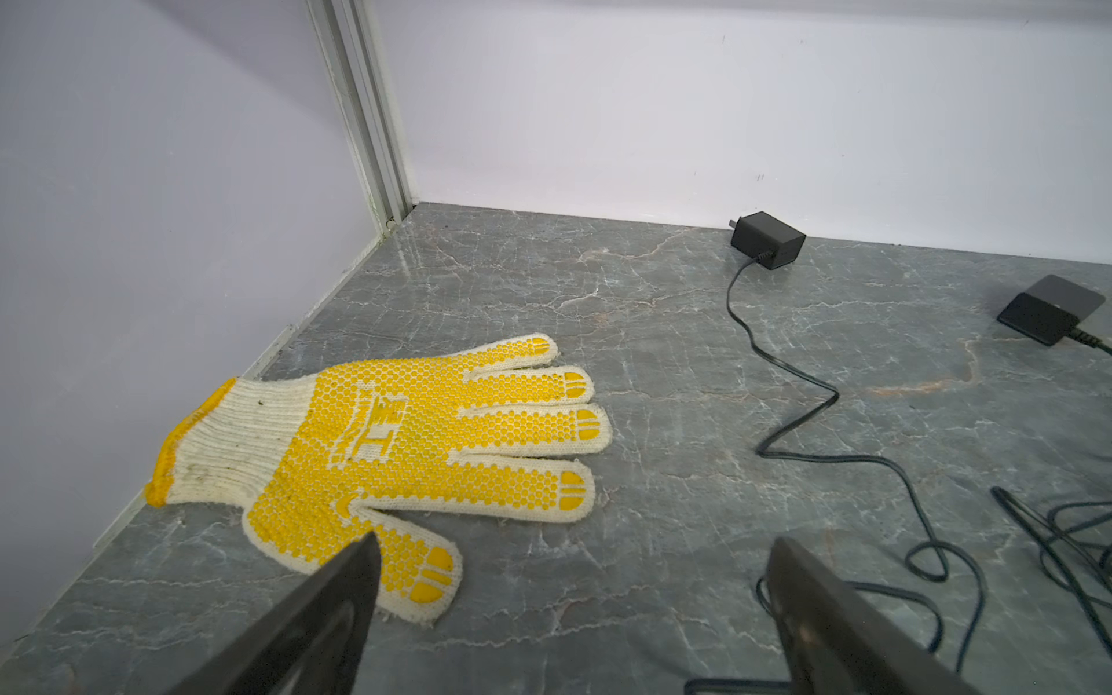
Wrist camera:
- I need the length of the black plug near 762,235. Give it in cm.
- 6.4 centimetres.
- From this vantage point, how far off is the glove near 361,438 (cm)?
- Roughly 21.9 centimetres.
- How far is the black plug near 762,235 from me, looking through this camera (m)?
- That's 0.345 metres.
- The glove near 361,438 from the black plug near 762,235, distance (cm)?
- The distance is about 34.4 centimetres.
